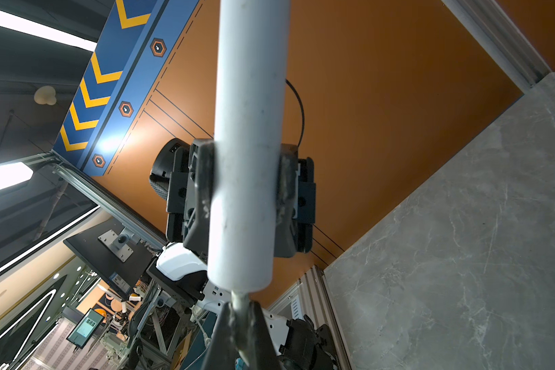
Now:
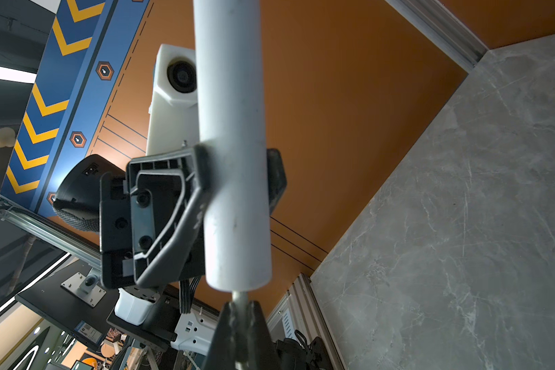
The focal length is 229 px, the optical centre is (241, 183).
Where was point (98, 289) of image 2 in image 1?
[126, 248]
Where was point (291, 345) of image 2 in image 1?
[302, 325]
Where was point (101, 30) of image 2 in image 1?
[160, 8]
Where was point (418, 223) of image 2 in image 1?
[442, 236]
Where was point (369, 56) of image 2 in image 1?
[419, 63]
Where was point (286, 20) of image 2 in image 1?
[340, 17]
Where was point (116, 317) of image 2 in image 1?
[157, 270]
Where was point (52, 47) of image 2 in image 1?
[113, 19]
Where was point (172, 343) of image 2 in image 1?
[199, 302]
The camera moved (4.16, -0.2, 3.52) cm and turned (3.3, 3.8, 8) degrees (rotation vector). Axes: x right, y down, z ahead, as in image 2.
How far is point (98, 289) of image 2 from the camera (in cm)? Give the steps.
In image 1: (126, 248)
Lens distortion: small, but non-square pixels can throw off triangulation
Depth by eye ~ 73.4 cm
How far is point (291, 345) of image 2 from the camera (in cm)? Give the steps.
In image 1: (302, 325)
Lens distortion: small, but non-square pixels can throw off triangulation
Depth by eye ~ 45.1 cm
